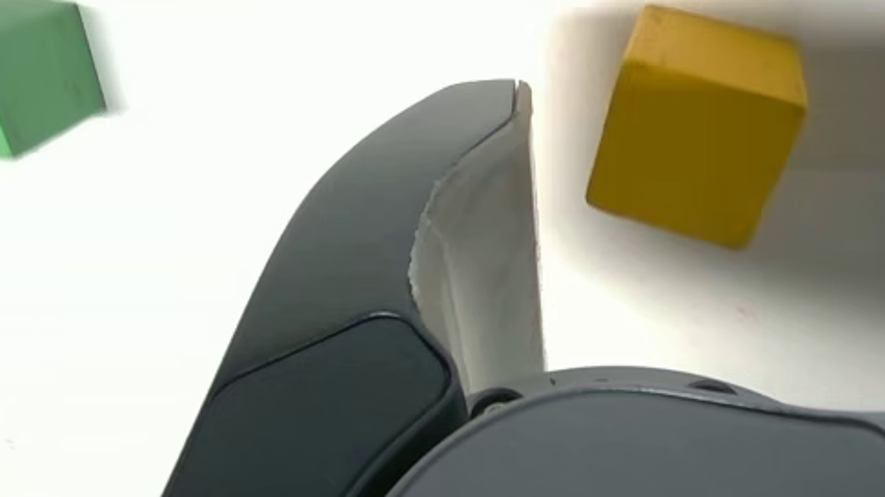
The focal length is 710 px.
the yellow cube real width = 1.6 in.
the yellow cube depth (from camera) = 6.1 in.
